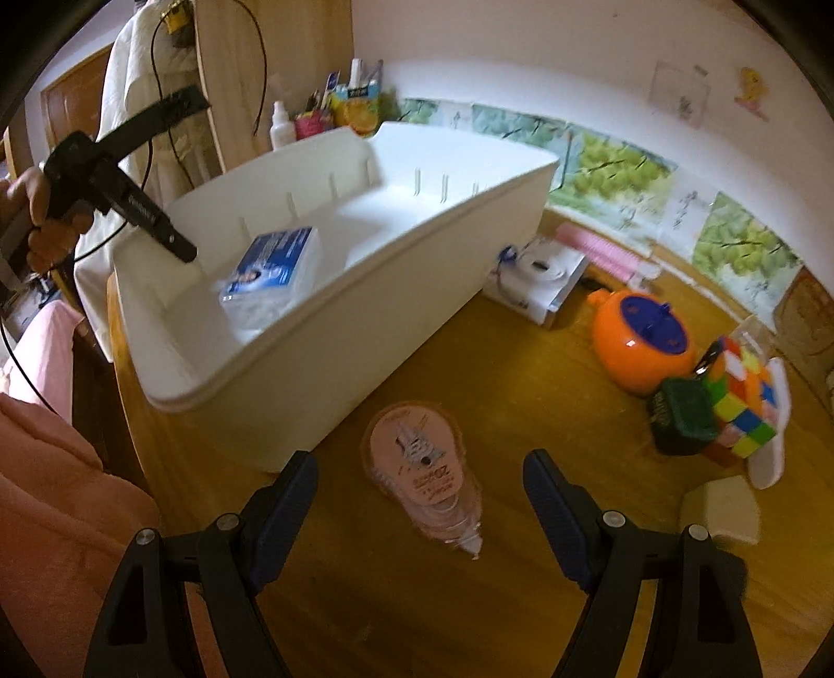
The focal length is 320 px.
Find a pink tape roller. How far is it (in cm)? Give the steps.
Position in the image: (417, 470)
Endpoints: (402, 508), (464, 452)
Apparent size = √((464 − 402)² + (508 − 452)²) = 84 px
Physical size ≈ 4.1 cm
Distance from the camera = focal length × physical size ÷ apparent size = 320 × 4.1 ÷ 84 = 15.6 cm
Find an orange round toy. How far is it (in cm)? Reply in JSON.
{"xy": [644, 339], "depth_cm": 15.6}
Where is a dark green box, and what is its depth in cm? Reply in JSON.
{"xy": [681, 418], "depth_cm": 11.8}
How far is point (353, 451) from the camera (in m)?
0.16
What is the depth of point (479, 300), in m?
0.23
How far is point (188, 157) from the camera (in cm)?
35.5
